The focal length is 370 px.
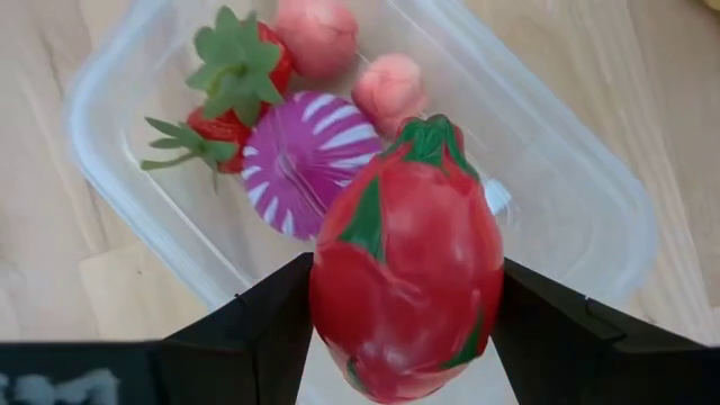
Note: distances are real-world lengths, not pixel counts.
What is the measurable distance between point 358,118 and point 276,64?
1.35 inches

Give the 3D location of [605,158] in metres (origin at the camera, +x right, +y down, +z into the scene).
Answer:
(0.102, -0.019, 0.151)

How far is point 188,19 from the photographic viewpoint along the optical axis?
0.555 feet

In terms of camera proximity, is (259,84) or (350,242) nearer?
(350,242)

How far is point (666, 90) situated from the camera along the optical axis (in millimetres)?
146

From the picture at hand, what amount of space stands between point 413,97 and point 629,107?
92 millimetres

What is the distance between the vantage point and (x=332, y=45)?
0.14 meters

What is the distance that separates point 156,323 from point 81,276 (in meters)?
0.05

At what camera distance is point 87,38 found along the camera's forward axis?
176mm

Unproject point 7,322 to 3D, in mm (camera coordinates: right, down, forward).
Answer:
(-189, 63, 193)

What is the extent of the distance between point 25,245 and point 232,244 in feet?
0.38

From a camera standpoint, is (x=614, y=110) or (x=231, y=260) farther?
(x=231, y=260)

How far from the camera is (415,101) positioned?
0.445 feet

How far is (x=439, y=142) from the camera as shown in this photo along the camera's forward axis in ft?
0.25

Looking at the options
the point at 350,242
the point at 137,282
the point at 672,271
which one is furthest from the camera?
the point at 137,282

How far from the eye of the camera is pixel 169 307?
0.590 feet

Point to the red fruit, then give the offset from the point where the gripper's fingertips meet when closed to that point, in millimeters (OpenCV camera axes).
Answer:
[407, 276], offset (-2, -5, -40)

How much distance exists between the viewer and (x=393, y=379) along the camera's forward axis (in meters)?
0.08
